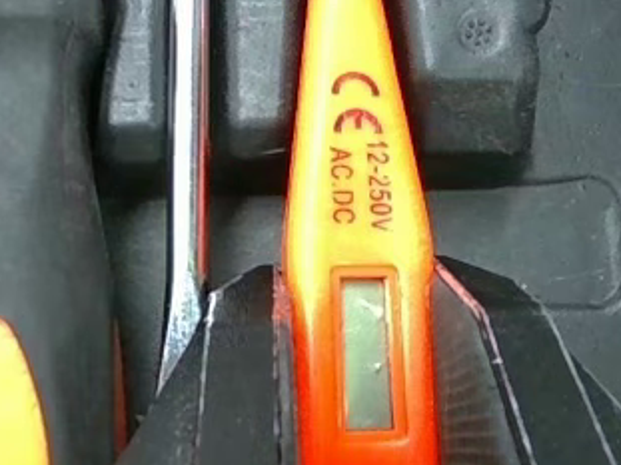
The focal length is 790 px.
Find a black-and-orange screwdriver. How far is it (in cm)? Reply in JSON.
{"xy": [4, 332], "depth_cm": 8.7}
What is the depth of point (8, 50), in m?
0.097
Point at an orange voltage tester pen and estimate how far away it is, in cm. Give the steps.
Pixel: (364, 170)
Edges: (282, 263), (433, 256)
Span in pixels = √((433 − 282)² + (263 − 256)²) = 151 px
True span ≈ 1.8 cm
Depth = focal length × true span ÷ span in pixels = 790 × 1.8 ÷ 151 = 9.4 cm
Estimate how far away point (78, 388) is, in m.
0.088
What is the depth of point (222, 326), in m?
0.082
